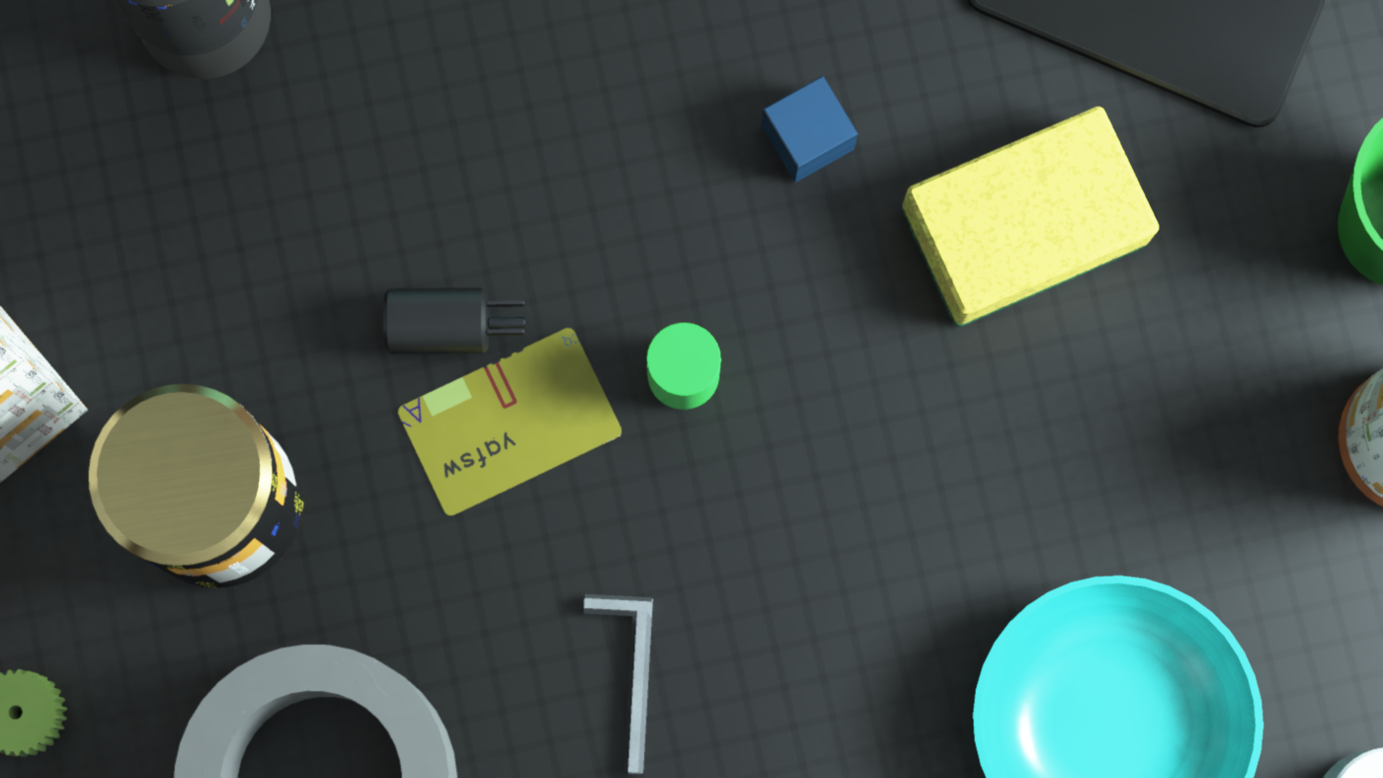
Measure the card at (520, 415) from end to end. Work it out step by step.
Real span ≈ 8.5 cm
Edges: (422, 462), (597, 379)
Apparent span = √((597 - 422)² + (462 - 379)²) = 194 px
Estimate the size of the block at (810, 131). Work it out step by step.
Real span ≈ 3.5 cm
Edges: (789, 94), (828, 163)
Apparent span = √((828 - 789)² + (163 - 94)²) = 79 px
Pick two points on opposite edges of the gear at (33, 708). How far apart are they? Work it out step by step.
Real span ≈ 3.5 cm
Edges: (33, 672), (33, 754)
Apparent span = 754 - 672 = 82 px
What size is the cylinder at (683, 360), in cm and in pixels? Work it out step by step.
Real span ≈ 3.8 cm
Edges: (683, 323), (683, 409)
Apparent span = 409 - 323 = 86 px
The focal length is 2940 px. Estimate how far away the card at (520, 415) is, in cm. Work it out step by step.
Depth = focal length × real span / apparent span = 2940 × 8.5 / 194 = 128.8 cm
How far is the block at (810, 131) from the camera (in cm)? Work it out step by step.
Depth = focal length × real span / apparent span = 2940 × 3.5 / 79 = 130.3 cm
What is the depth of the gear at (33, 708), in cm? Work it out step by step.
Depth = focal length × real span / apparent span = 2940 × 3.5 / 82 = 125.5 cm
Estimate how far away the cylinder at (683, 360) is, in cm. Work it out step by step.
Depth = focal length × real span / apparent span = 2940 × 3.8 / 86 = 129.9 cm
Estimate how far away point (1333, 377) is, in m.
1.307
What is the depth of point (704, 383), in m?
1.264
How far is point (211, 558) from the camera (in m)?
1.185
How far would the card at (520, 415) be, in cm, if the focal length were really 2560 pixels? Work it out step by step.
Depth = focal length × real span / apparent span = 2560 × 8.5 / 194 = 112.2 cm
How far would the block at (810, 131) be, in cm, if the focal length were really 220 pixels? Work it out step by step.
Depth = focal length × real span / apparent span = 220 × 3.5 / 79 = 9.7 cm
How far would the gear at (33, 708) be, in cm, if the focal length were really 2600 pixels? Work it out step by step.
Depth = focal length × real span / apparent span = 2600 × 3.5 / 82 = 111.0 cm
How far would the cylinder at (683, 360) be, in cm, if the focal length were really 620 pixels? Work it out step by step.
Depth = focal length × real span / apparent span = 620 × 3.8 / 86 = 27.4 cm
